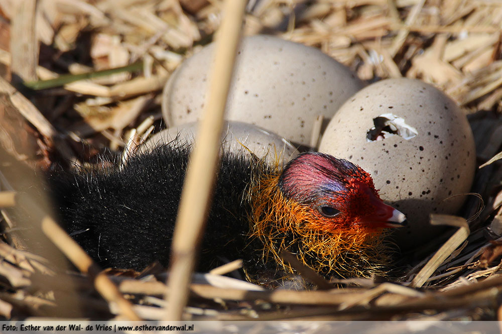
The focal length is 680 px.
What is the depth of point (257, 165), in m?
0.169
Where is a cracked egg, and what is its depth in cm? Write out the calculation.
Location: (408, 150)
Edges: (363, 89), (453, 213)
Size in the image = √((453 - 363)² + (213 - 89)²) = 153 px
Physical size ≈ 3.8 cm
Distance from the camera = focal length × physical size / size in the image = 680 × 3.8 / 153 = 16.9 cm
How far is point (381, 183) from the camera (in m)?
0.166
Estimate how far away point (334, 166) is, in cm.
15.5
